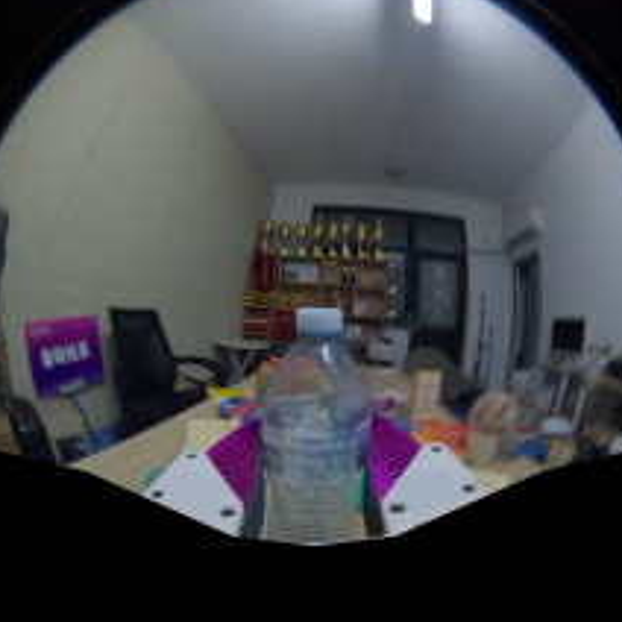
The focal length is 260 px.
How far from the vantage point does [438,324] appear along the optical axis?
331.1 centimetres

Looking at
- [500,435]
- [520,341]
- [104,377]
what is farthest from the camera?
[520,341]

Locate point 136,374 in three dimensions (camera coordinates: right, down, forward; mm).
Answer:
(-990, 354, 1168)

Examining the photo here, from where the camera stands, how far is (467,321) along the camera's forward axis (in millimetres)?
3218

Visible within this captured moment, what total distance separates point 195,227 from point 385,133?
2.201 metres

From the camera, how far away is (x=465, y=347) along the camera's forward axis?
3216mm

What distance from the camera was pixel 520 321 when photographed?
290.4 cm

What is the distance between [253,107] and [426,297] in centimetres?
321.9

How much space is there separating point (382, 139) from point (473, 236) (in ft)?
6.712

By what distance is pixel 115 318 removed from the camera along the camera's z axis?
3.770 feet

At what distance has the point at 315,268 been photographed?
342.6cm

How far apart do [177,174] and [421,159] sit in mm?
2705

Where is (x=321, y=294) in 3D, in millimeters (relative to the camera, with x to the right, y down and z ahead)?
(131, -208, 3288)

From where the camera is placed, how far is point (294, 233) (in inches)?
137.91

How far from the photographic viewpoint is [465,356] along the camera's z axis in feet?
10.561

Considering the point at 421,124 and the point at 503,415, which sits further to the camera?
the point at 421,124

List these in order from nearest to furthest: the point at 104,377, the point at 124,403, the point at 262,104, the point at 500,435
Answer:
the point at 500,435 → the point at 124,403 → the point at 104,377 → the point at 262,104

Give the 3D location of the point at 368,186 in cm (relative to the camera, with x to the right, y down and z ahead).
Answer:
(85.3, -187.8, 347.1)

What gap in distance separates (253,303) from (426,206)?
114.44 inches

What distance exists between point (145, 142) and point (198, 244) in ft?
3.908

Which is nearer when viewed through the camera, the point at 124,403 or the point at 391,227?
the point at 124,403

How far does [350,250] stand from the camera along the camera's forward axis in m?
3.285
